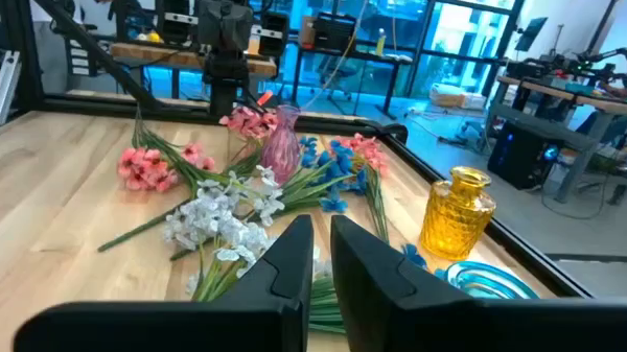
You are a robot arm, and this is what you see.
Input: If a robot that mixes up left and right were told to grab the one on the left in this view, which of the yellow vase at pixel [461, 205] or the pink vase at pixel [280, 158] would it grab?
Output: The yellow vase.
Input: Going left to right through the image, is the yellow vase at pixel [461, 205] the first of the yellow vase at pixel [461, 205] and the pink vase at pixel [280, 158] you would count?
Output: No.
